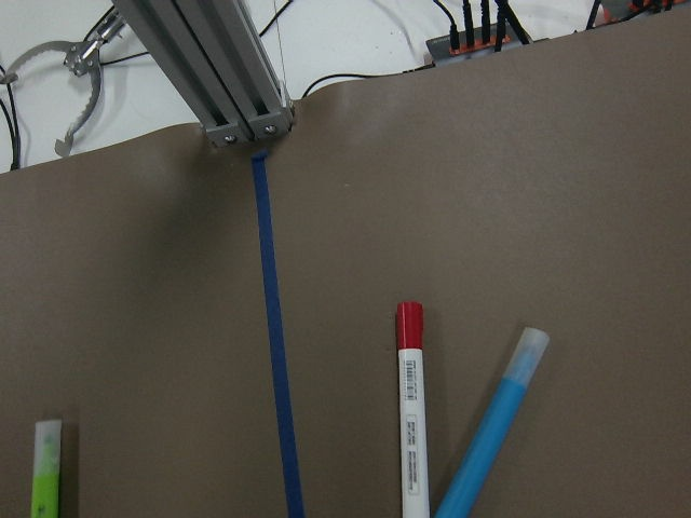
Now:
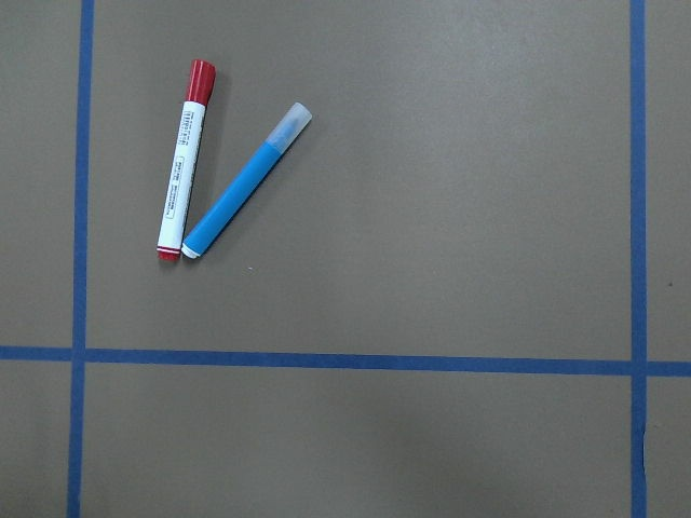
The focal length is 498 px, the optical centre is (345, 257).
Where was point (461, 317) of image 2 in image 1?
out of view
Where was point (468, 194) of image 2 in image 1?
out of view
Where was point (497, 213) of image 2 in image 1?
out of view
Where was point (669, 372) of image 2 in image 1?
out of view
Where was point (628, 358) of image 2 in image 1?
out of view
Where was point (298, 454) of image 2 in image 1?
out of view
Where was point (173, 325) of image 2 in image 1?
out of view
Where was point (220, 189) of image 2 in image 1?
[460, 442]
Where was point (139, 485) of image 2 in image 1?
out of view
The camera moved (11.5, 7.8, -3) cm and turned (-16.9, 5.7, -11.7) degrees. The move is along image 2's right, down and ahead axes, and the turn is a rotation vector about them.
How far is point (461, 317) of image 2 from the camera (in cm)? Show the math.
In image 1: out of view, so can't triangulate
Depth by eye: about 34.6 cm
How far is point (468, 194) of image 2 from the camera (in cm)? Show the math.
In image 1: out of view, so can't triangulate
Depth by eye: about 34.9 cm
